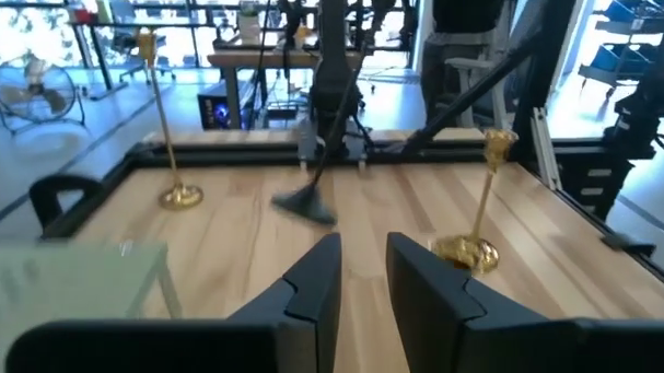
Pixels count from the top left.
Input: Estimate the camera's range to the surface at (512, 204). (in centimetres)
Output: 57.8cm
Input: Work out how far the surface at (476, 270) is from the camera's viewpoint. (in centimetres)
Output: 43.6cm
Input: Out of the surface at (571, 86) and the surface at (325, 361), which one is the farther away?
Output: the surface at (571, 86)
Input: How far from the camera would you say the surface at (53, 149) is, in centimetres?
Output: 279.1cm
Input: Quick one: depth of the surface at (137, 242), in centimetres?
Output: 48.3cm
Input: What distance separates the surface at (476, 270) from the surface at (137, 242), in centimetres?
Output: 44.9cm
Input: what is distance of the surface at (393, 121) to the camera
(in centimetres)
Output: 315.8cm
